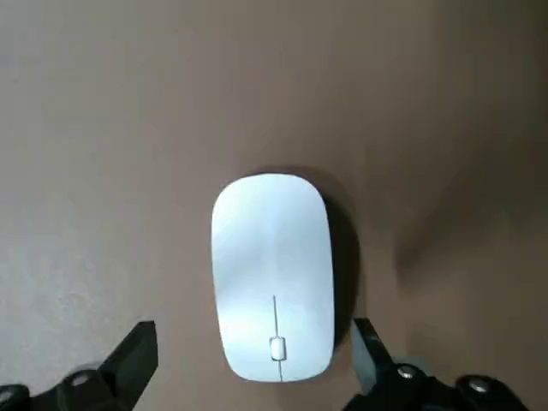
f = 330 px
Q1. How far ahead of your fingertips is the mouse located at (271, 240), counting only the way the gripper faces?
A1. Still 0.8 cm.

